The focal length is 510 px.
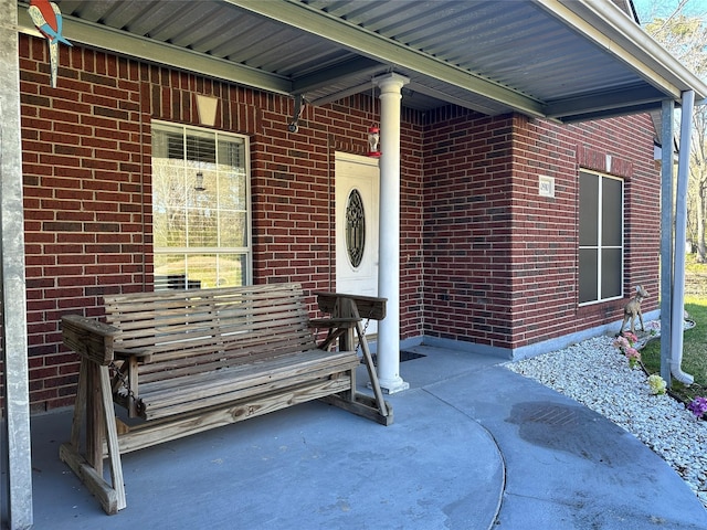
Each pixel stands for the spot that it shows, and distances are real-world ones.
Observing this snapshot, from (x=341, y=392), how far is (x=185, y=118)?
253 cm

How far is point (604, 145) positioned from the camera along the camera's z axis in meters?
7.10

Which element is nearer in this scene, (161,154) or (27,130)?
(27,130)

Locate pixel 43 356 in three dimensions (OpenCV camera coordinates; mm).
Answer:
(-2152, 633, 3518)

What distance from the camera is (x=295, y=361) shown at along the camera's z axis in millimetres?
3340

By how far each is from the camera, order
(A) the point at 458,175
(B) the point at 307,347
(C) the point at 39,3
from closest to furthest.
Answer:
1. (C) the point at 39,3
2. (B) the point at 307,347
3. (A) the point at 458,175

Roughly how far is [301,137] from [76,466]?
11.0 ft

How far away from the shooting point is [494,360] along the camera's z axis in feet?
17.8

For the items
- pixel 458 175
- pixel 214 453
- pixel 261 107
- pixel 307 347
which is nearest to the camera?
pixel 214 453

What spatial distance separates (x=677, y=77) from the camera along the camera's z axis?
4.43 metres

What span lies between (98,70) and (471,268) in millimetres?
4134

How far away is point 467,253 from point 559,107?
6.05 ft

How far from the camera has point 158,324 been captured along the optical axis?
3150 millimetres

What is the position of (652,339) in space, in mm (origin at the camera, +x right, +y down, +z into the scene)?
(4117, 1027, 6977)

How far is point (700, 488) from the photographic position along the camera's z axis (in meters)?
2.77

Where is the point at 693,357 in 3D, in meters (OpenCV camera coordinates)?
(4.00, 1.09, 5.96)

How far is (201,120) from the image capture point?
421 cm

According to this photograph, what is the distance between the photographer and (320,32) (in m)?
3.19

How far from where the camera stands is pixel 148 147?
3971 millimetres

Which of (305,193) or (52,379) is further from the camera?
(305,193)

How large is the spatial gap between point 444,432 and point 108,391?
2094mm

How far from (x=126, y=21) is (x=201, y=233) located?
1705mm

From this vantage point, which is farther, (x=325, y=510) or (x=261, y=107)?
(x=261, y=107)
